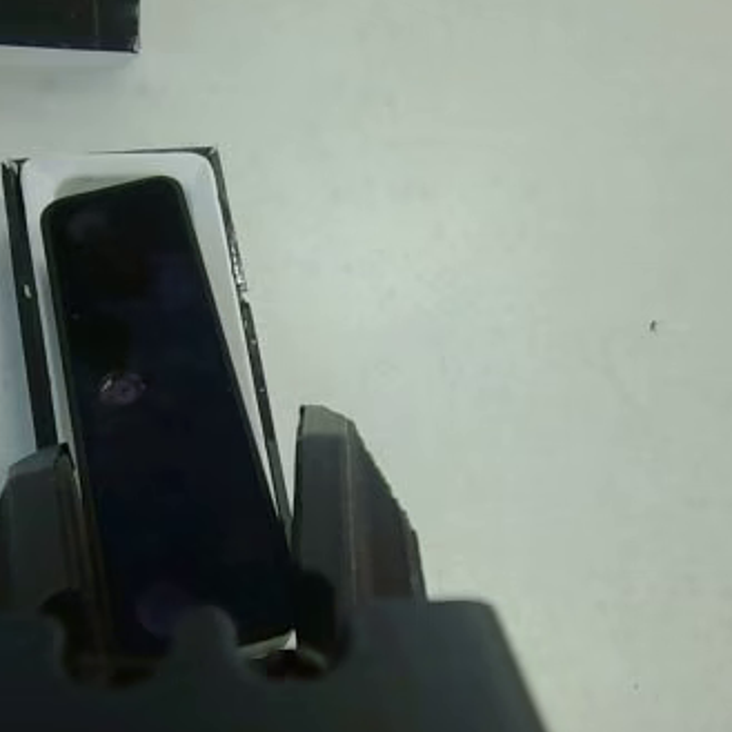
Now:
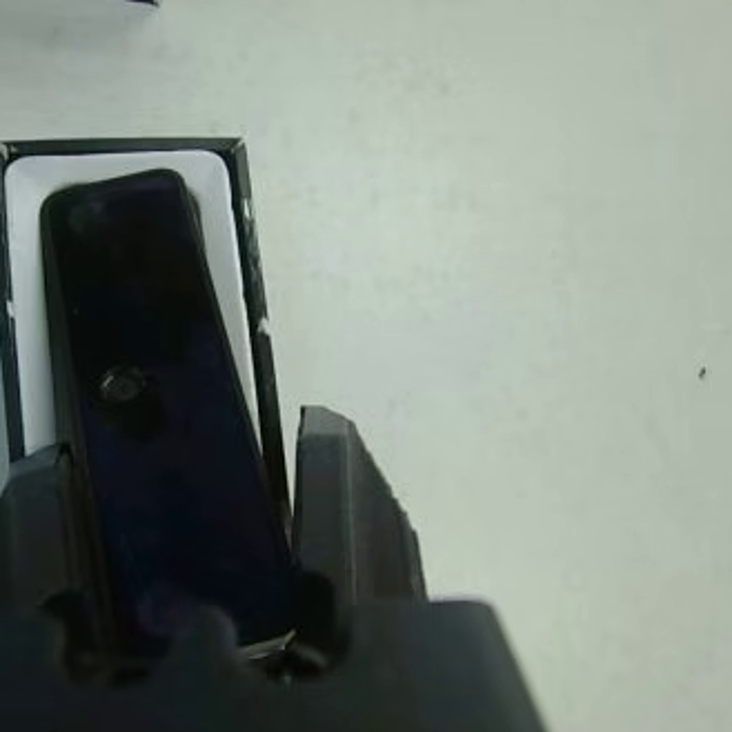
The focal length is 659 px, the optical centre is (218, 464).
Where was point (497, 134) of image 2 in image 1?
[455, 144]
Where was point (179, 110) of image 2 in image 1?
[165, 139]
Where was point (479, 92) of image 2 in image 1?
[435, 109]
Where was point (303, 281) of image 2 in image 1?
[286, 279]
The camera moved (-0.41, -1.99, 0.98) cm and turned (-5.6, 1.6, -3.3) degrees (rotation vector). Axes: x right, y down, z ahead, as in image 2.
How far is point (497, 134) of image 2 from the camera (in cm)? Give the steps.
Match in image 1: (455, 144)
Lens distortion: small
Corrected for the turn = (455, 144) rotated by (5.6, -1.6, 3.3) degrees = (467, 79)
Parallax in y = 79 − 134 = -55 px
Pixels from centre = 79 − 464 = -385 px
Depth = (focal length × move down − pixels from centre × move ahead) / parallax = (659 × (-1.99) − (-385) × 0.98) / (-55) = (-1311.41 − (-377.3)) / (-55) = -934.11 / (-55) = 17.0 cm
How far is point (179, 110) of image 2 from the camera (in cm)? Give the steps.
Match in image 1: (165, 139)
Lens distortion: small
Corrected for the turn = (165, 139) rotated by (5.6, -1.6, 3.3) degrees = (165, 50)
Parallax in y = 50 − 110 = -60 px
Pixels from centre = 50 − 464 = -414 px
Depth = (focal length × move down − pixels from centre × move ahead) / parallax = (659 × (-1.99) − (-414) × 0.98) / (-60) = (-1311.41 − (-405.72)) / (-60) = -905.69 / (-60) = 15.1 cm
